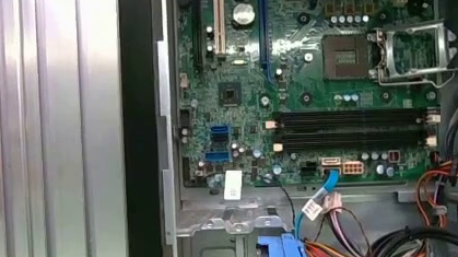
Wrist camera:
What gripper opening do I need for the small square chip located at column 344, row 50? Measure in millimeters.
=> Around 41 mm across.
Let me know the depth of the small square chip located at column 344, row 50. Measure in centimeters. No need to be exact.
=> 41 cm.
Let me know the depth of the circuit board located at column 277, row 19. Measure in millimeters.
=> The camera is 407 mm from the circuit board located at column 277, row 19.
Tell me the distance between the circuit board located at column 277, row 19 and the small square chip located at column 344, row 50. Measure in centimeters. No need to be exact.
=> 7 cm
